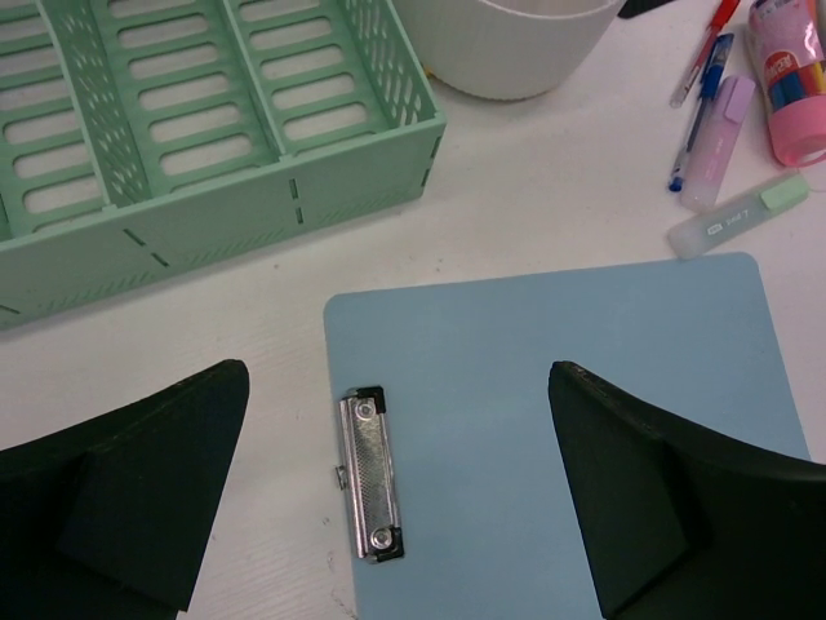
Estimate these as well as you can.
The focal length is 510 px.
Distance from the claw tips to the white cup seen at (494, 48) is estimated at 0.227 meters.
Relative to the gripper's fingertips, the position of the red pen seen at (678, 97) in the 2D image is higher.
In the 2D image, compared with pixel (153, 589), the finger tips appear higher.
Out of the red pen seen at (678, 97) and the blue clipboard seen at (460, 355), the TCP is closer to the blue clipboard.
